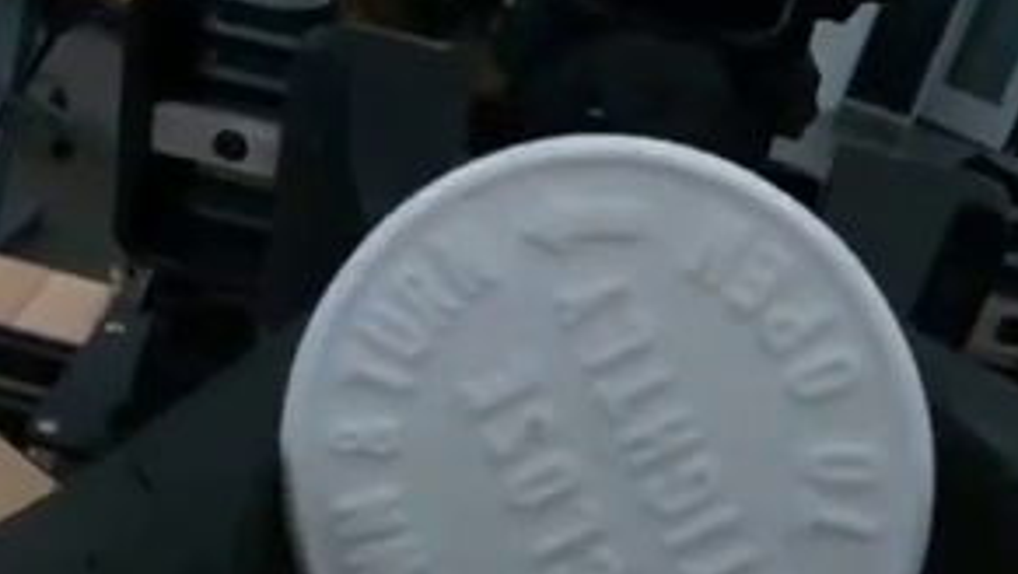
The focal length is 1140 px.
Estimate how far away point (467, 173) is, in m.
0.08
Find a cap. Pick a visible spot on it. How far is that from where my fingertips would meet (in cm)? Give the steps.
Where the fingertips would meet: pixel (609, 378), depth ≈ 11.0 cm
Cap: pixel (599, 470), depth ≈ 7.4 cm
Forward = object depth − fingertip depth = 7.4 − 11.0 = -3.6 cm
Right of the fingertips ≈ -0.4 cm
Down from the fingertips ≈ 0.0 cm
Total distance = √(forward² + right² + down²) = √((-3.6)² + (-0.4)² + 0.0²) = 3.6 cm
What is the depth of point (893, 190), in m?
0.17
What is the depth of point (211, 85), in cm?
20.2
